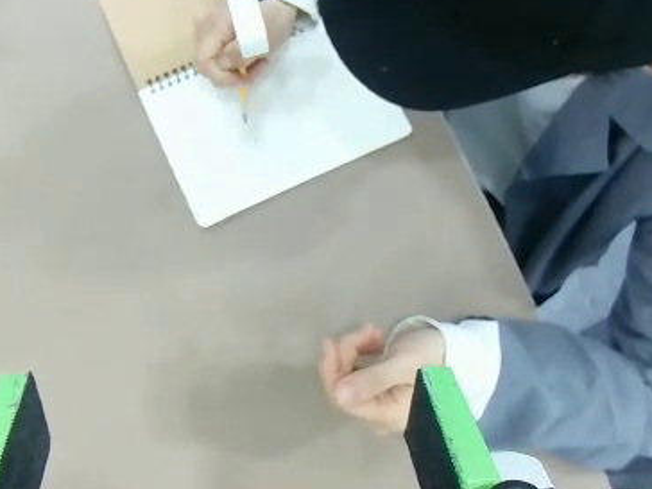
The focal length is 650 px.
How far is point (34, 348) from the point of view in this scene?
19.81 inches

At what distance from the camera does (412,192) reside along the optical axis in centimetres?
57.1

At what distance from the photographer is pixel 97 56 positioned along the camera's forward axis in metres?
0.57

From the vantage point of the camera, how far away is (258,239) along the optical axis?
0.55 m

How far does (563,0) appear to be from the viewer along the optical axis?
299 mm

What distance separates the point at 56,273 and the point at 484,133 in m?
0.48

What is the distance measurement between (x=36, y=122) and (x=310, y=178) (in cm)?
25.6

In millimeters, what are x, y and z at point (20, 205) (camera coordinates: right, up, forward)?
(-267, 34, 528)

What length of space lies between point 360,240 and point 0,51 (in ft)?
1.28

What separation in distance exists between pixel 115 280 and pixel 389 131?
0.27 meters

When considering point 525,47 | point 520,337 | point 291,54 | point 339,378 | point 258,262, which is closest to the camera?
point 525,47

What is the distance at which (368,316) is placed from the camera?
21.34 inches

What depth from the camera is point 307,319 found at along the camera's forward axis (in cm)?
53.5

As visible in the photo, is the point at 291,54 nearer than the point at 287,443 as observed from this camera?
No

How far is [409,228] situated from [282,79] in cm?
17.7

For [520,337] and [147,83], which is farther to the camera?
[147,83]

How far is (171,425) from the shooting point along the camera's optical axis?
0.50m

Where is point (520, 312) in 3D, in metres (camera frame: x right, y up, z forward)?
(0.172, -0.060, 0.558)

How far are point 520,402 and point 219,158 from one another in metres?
0.32

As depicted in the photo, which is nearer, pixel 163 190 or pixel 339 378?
pixel 339 378

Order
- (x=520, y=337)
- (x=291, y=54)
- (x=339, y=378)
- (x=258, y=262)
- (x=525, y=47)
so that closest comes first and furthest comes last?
(x=525, y=47) → (x=339, y=378) → (x=520, y=337) → (x=258, y=262) → (x=291, y=54)

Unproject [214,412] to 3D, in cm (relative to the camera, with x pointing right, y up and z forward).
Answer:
(-8.9, -13.6, 51.0)

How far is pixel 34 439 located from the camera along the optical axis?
0.12 meters
